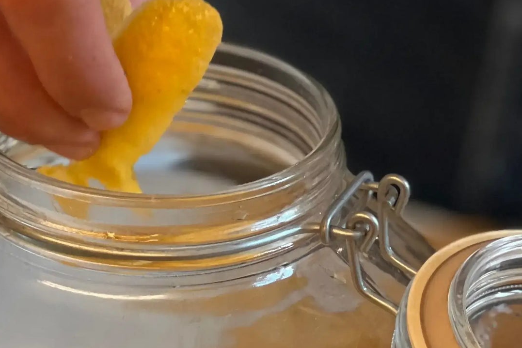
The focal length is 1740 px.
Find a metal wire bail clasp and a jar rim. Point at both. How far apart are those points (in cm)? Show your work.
Metal wire bail clasp: pixel (376, 237), depth ~ 48.4 cm
Jar rim: pixel (182, 217), depth ~ 45.5 cm
Gap in the image plane ~ 5.4 cm
Depth gap = 48.4 - 45.5 = 2.9 cm
Distance = sqrt(gap in the image plane**2 + depth gap**2) = sqrt(5.4**2 + 2.9**2) = 6.1 cm
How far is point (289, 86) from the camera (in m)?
0.522
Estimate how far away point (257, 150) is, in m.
0.543
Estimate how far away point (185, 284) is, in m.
0.472
